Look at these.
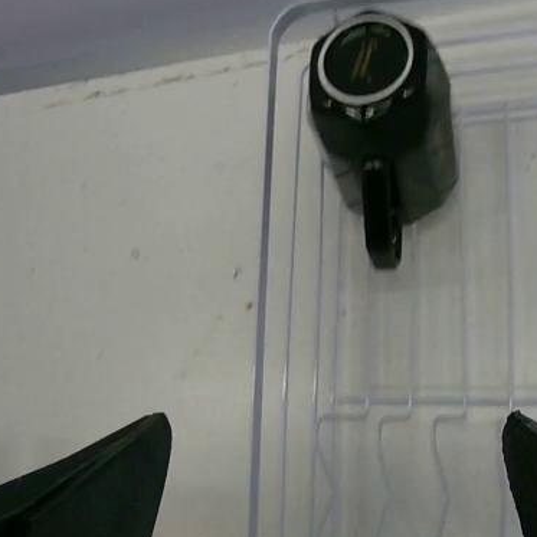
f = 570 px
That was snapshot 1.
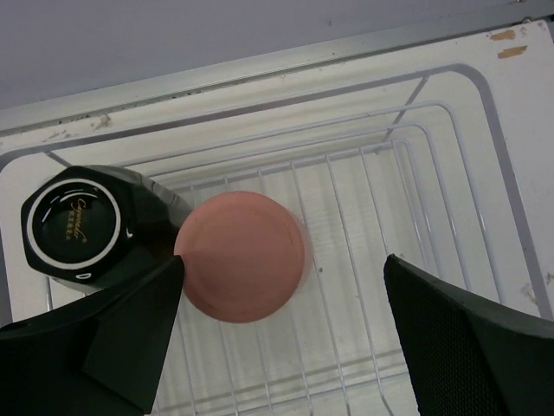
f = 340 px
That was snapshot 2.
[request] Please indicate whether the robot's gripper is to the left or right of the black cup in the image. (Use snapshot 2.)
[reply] Right
